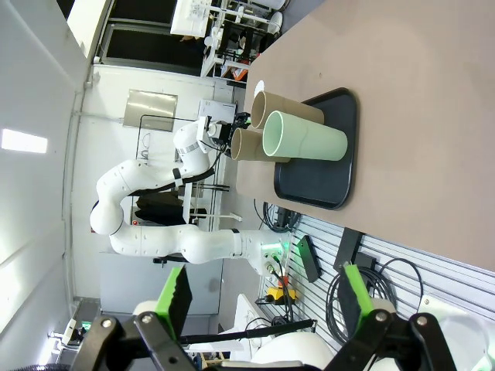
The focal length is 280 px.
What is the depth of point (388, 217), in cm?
42.9
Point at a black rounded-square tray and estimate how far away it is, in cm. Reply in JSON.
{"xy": [319, 183], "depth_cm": 63.1}
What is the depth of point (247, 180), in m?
1.091
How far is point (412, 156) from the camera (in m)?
0.387
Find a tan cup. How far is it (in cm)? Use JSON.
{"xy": [267, 102], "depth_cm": 55.5}
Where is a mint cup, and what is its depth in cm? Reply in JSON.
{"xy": [291, 135], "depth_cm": 48.1}
